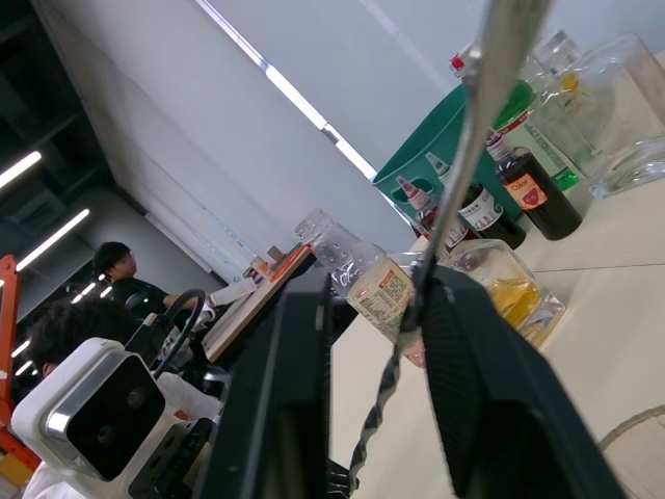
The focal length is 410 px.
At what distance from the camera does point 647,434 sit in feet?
0.430

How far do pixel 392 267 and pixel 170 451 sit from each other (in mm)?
269

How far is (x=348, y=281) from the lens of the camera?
0.400 meters

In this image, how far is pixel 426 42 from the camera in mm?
899

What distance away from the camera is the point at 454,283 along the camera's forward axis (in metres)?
0.081

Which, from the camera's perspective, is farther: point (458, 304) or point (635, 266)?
point (635, 266)

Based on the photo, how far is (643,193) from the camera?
1.206 ft

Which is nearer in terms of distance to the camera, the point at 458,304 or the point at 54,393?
the point at 458,304

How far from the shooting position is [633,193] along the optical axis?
0.379 meters

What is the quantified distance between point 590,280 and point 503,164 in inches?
5.36

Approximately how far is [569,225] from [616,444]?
0.316 meters

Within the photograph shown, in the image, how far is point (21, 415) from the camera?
0.165 metres

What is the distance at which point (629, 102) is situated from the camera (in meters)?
0.353

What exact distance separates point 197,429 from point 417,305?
6.07 inches

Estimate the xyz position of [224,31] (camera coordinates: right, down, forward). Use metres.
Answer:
(-0.370, -0.731, 1.400)

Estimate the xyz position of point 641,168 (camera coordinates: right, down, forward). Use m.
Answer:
(0.286, -0.069, 0.373)

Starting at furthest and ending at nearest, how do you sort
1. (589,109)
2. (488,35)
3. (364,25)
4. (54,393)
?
(364,25), (589,109), (54,393), (488,35)

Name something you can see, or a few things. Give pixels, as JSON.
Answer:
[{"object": "stem", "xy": [457, 197]}]
